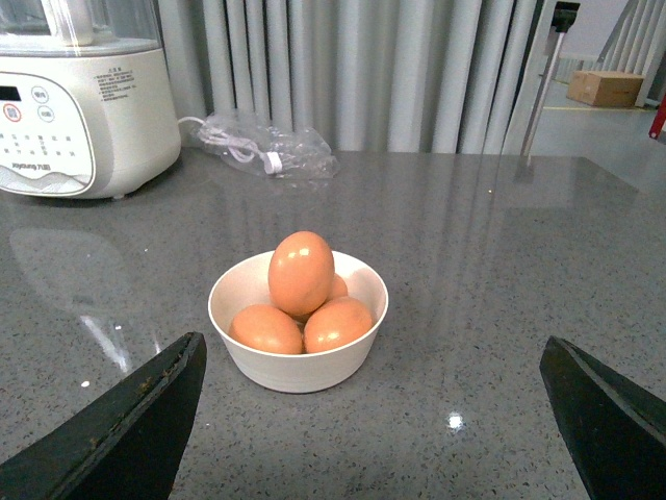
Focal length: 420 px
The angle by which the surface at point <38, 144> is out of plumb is 1°.
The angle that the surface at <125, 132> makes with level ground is 89°.
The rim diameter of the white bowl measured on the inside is 11.1 centimeters.
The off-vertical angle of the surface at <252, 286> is 23°.
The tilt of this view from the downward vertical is 60°.
